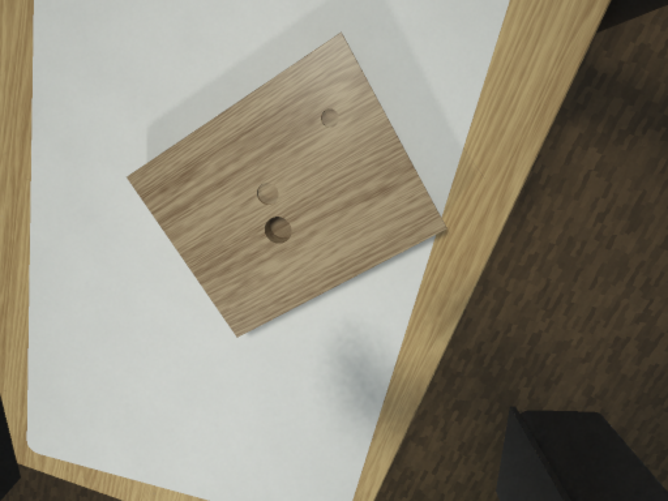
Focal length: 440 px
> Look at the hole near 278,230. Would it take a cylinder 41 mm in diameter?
no
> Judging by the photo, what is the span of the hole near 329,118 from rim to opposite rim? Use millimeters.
14
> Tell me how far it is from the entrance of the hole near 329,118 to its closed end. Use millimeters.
5
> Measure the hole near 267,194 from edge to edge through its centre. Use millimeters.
19
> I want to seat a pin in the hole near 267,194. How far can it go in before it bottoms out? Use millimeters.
4
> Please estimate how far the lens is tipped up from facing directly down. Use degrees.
18
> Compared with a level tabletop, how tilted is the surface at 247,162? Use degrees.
0
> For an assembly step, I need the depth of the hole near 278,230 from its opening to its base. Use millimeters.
20
